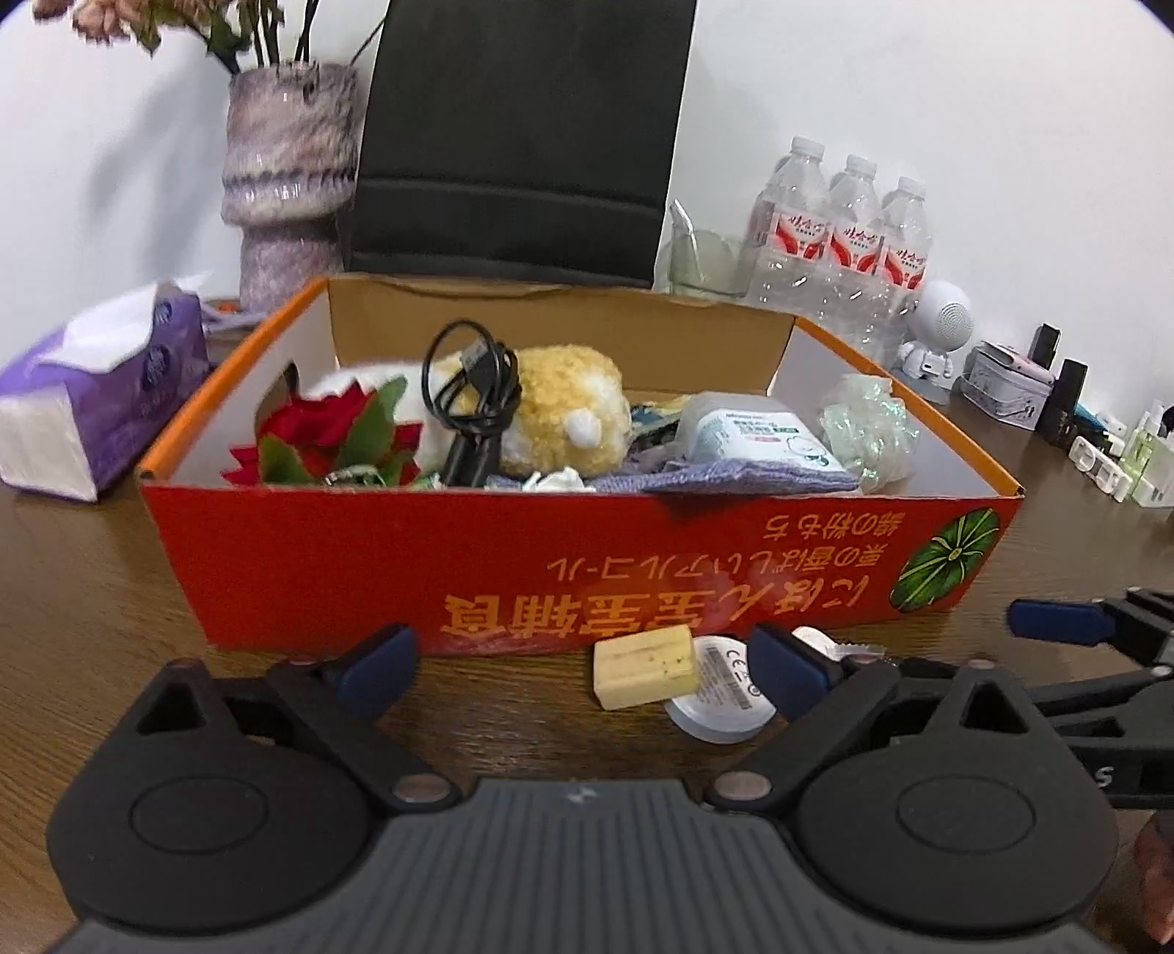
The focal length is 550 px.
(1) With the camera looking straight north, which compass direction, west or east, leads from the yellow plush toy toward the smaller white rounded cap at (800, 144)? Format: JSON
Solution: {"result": "east"}
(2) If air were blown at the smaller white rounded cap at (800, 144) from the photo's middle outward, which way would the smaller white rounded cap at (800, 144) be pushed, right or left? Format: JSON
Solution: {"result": "right"}
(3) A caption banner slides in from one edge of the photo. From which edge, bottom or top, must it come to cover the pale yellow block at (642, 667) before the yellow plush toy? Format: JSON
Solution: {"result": "bottom"}
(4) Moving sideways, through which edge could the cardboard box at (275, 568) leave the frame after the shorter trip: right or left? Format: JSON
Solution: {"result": "left"}
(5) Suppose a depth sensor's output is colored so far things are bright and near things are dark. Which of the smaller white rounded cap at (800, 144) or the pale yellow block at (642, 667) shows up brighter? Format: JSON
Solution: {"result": "the smaller white rounded cap"}
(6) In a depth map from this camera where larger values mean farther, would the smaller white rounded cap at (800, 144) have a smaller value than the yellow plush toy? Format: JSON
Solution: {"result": "no"}
